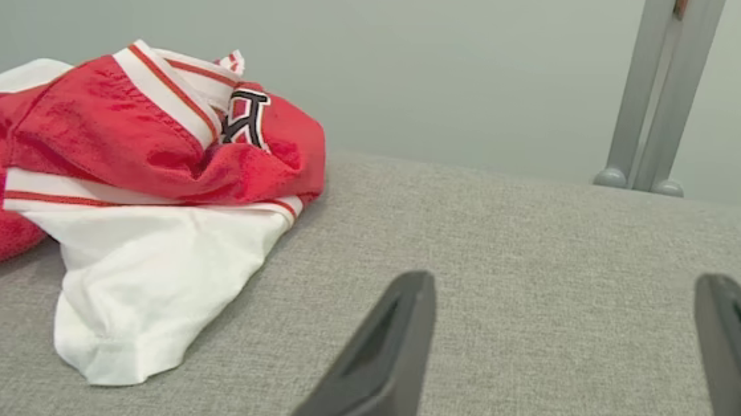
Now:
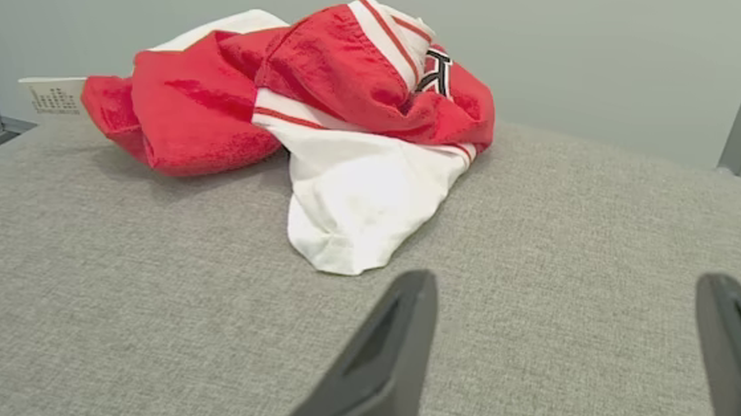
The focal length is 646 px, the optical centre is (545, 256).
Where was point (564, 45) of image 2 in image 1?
[429, 58]
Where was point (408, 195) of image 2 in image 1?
[204, 274]
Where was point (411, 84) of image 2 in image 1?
[205, 138]
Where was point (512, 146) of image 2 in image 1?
[354, 186]
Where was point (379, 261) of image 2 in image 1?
[169, 362]
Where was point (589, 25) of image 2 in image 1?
[452, 36]
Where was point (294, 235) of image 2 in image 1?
[61, 343]
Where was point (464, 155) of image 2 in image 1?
[285, 211]
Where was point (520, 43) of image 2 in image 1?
[382, 59]
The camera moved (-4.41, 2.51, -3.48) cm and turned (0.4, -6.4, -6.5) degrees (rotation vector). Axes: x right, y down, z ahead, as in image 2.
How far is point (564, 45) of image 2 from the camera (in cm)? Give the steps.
Match in image 1: (429, 58)
Lens distortion: small
Corrected for the turn = (429, 58) rotated by (-0.4, 6.4, 6.5) degrees = (525, 58)
Parallax in x = 525 - 564 = -39 px
Pixels from centre = 525 - 545 = -20 px
Depth = (focal length · move right - pixels from centre · move ahead) / parallax = (646 · (-4.41) - (-20) · (-3.48)) / (-39) = (-2848.86 - 69.6) / (-39) = -2918.46 / (-39) = 74.8 cm
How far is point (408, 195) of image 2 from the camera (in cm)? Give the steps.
Match in image 1: (204, 274)
Lens distortion: small
Corrected for the turn = (204, 274) rotated by (-0.4, 6.4, 6.5) degrees = (291, 245)
Parallax in x = 291 - 408 = -117 px
Pixels from centre = 291 - 545 = -254 px
Depth = (focal length · move right - pixels from centre · move ahead) / parallax = (646 · (-4.41) - (-254) · (-3.48)) / (-117) = (-2848.86 - 883.92) / (-117) = -3732.78 / (-117) = 31.9 cm
